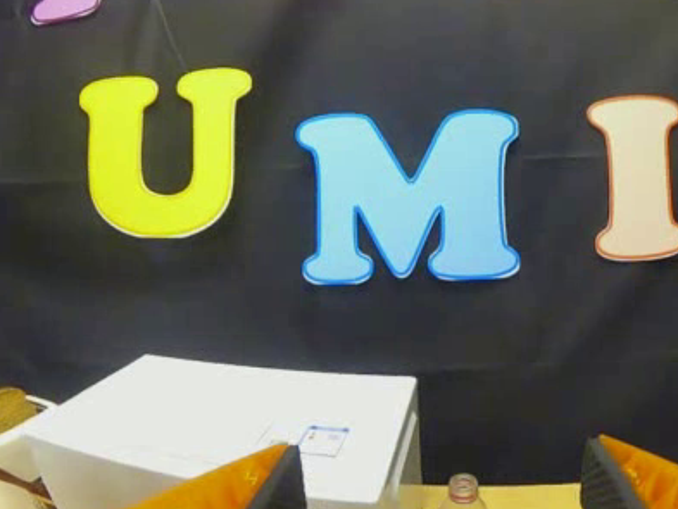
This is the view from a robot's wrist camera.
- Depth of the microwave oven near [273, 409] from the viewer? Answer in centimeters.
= 59
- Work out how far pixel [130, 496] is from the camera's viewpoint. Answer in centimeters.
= 47
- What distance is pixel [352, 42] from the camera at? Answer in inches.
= 34
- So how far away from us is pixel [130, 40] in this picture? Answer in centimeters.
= 91
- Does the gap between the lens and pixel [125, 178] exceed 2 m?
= Nope.
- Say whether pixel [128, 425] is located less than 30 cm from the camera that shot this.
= Nope.
